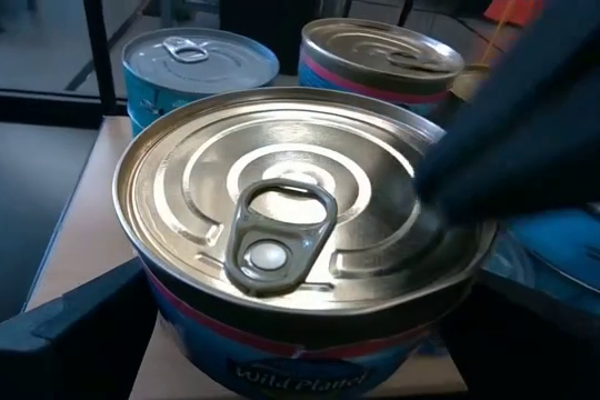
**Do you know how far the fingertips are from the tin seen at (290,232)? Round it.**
The gap is 4 centimetres.

